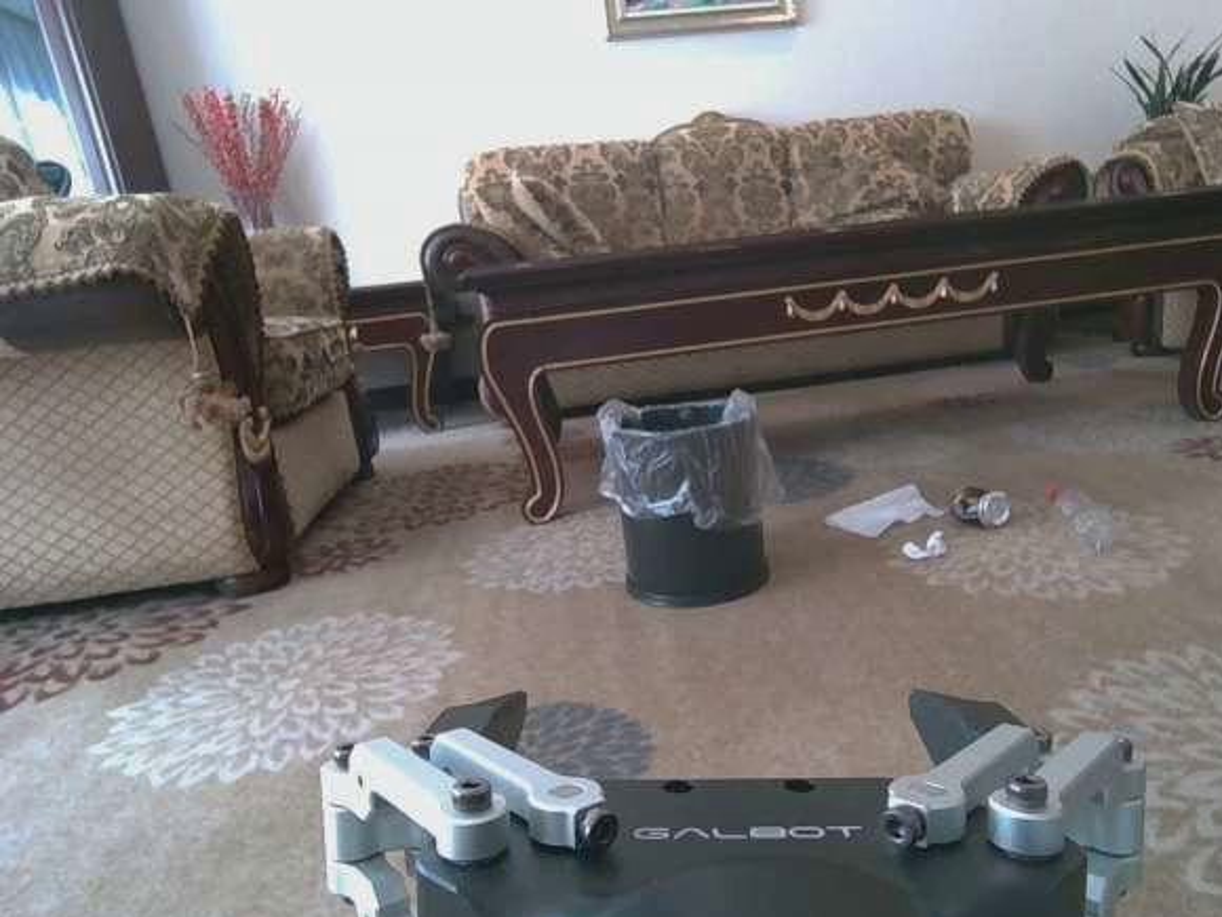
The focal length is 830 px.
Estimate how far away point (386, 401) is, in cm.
357.0
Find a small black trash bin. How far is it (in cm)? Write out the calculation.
Position in the image: (690, 479)
Opposite edges: (619, 507), (779, 494)
Size in the image = √((779 − 619)² + (507 − 494)²) = 161 px
True size ≈ 24.4 cm
Depth = focal length × true size ÷ size in the image = 830 × 24.4 ÷ 161 = 125.8 cm
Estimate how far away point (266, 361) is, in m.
1.563
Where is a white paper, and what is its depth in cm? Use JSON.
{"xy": [877, 515], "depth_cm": 149.2}
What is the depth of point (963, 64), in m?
3.590
